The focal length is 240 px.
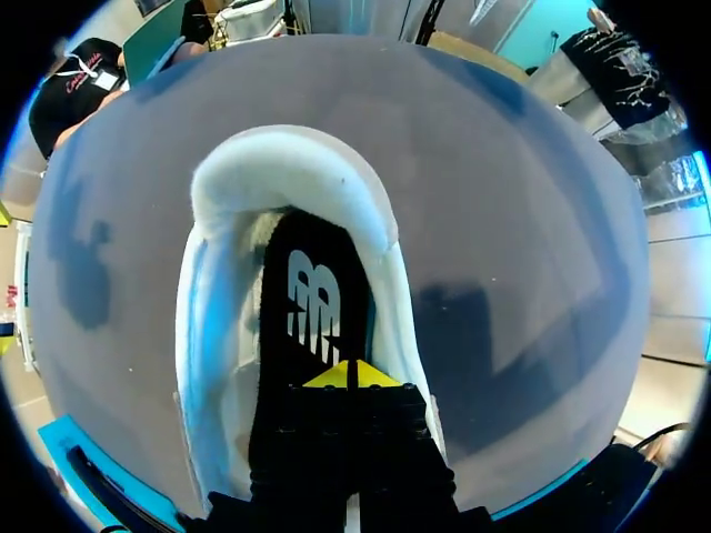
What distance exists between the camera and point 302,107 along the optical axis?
0.164 meters

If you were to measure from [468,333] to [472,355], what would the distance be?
2.0cm

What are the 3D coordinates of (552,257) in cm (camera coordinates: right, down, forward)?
(19.9, -1.5, 17.3)

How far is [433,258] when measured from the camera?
0.538ft

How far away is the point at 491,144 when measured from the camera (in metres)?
0.173

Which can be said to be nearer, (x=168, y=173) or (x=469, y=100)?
(x=168, y=173)

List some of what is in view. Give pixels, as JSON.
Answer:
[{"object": "black insole", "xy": [312, 301]}]

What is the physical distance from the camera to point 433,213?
0.543 feet

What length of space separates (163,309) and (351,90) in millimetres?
253

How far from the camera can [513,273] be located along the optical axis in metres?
0.168

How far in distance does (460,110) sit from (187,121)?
0.275 meters

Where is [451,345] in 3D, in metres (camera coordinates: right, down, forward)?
(0.075, 0.056, 0.162)

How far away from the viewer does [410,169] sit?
16.6 cm

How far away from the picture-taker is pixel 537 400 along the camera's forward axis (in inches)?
6.54

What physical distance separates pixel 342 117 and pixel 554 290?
258 millimetres

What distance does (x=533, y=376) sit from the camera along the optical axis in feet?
0.546
